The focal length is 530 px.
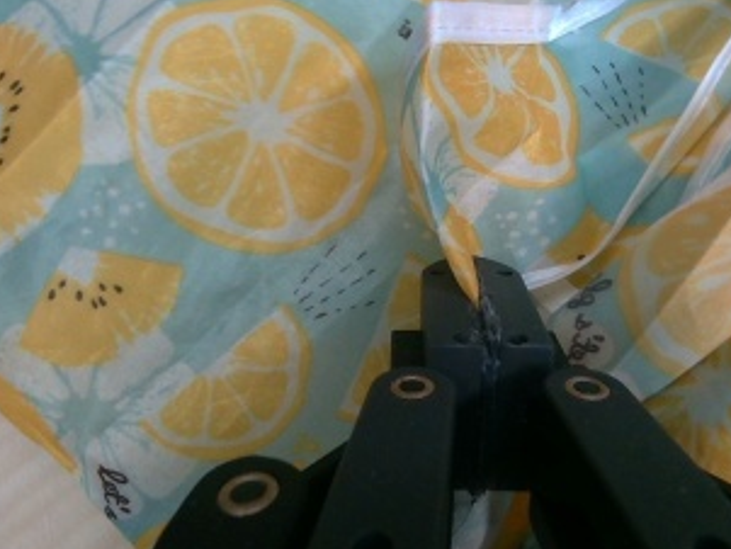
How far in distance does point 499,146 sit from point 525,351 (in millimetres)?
56

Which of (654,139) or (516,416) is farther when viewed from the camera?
(654,139)

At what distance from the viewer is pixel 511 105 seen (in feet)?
0.39

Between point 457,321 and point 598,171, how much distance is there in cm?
6.0

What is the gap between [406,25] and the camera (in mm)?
122

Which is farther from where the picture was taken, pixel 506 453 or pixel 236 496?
pixel 506 453

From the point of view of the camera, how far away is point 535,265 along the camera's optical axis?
116mm

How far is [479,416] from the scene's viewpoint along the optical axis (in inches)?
3.25

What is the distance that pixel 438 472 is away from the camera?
0.190 feet

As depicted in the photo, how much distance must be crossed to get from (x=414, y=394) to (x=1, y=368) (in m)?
0.09

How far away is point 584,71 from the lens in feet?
0.40

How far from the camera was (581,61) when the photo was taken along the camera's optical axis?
0.405 ft

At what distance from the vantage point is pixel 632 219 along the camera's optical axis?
0.12m

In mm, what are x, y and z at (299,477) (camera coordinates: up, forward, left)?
(-24, 62, 7)

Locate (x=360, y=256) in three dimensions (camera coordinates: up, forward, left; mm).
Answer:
(4, 120, 1)

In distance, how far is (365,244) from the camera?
0.12m

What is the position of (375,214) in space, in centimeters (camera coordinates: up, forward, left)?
(1.4, 12.2, -0.3)

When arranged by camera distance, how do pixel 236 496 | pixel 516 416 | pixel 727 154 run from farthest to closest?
1. pixel 727 154
2. pixel 516 416
3. pixel 236 496

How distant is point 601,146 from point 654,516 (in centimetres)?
9.4

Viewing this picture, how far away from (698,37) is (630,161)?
0.117 ft

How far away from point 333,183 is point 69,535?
0.10 m

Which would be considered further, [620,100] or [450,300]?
[620,100]

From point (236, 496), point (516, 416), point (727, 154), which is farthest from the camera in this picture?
point (727, 154)
